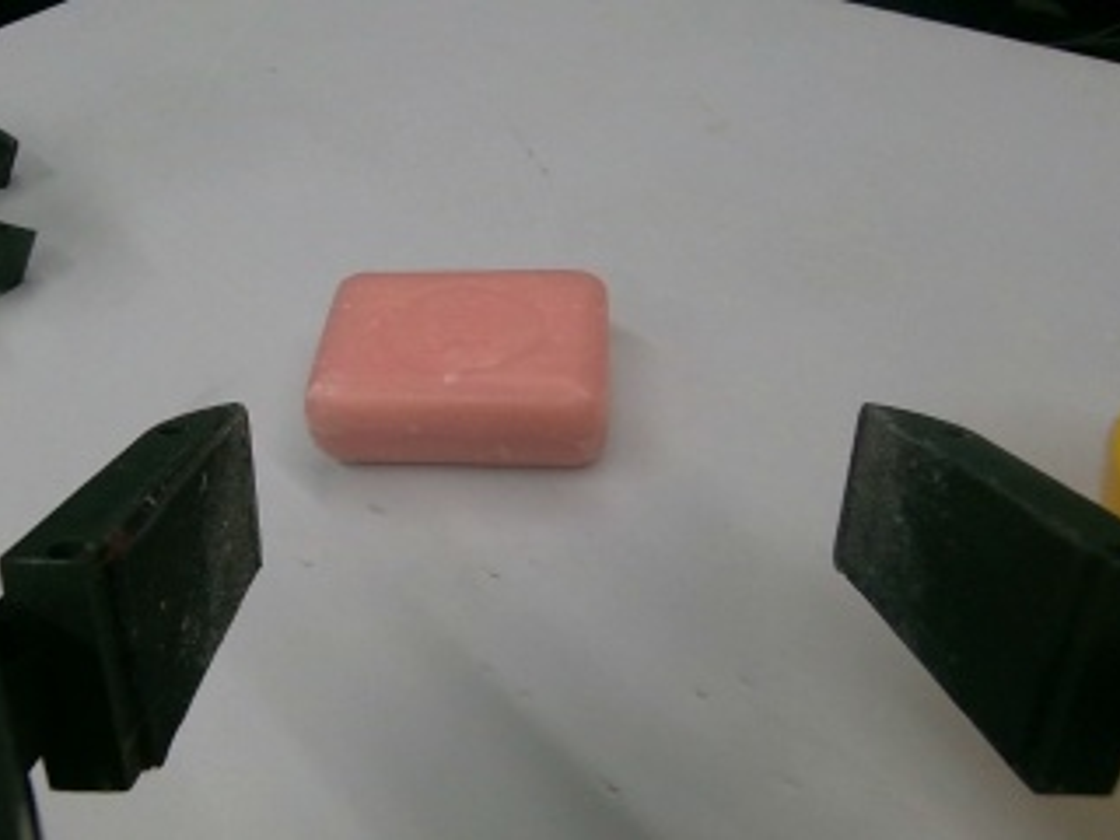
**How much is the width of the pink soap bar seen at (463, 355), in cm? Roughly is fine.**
5 cm.

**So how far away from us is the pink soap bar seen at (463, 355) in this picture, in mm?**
192 mm.

